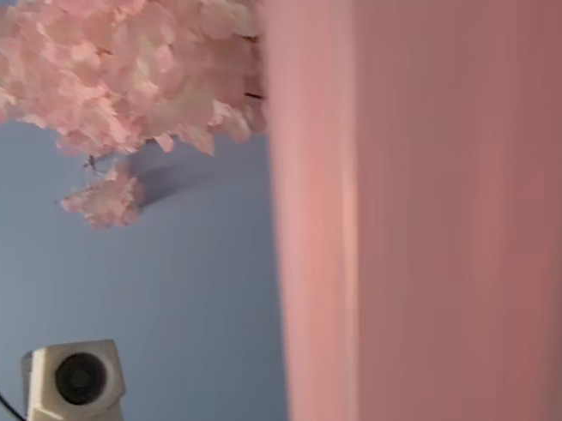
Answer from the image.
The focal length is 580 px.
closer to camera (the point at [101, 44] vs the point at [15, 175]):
The point at [101, 44].
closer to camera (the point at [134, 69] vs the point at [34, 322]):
The point at [134, 69].
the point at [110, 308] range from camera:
65.9 cm.
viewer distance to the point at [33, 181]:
65.2 cm.
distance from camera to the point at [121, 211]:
65.1 cm.
